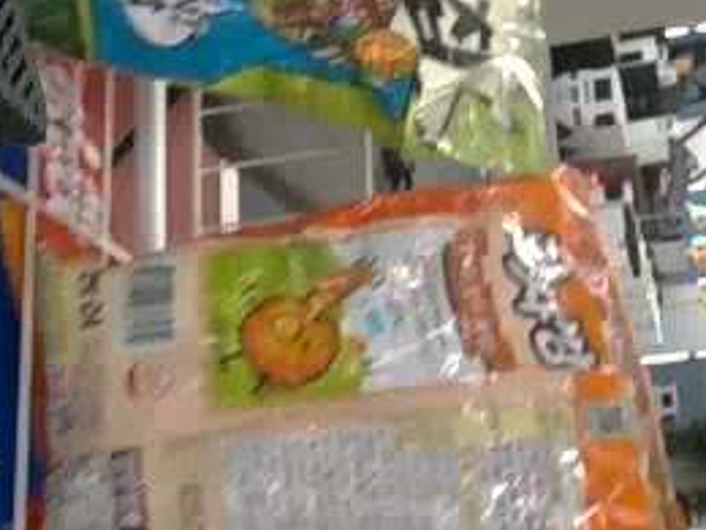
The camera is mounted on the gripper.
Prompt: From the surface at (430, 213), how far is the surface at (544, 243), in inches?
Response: approximately 1.7 in

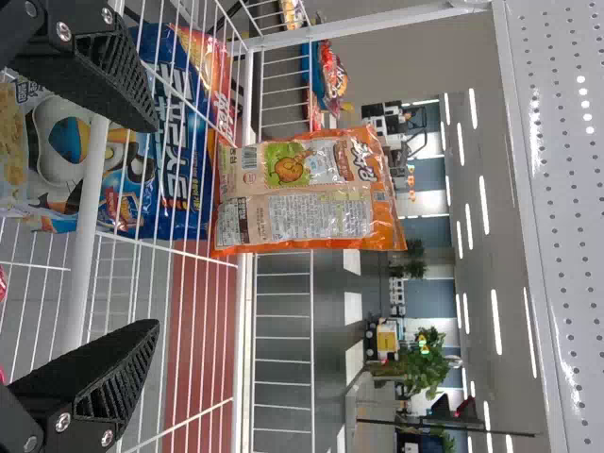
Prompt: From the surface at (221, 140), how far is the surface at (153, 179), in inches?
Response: approximately 3.8 in

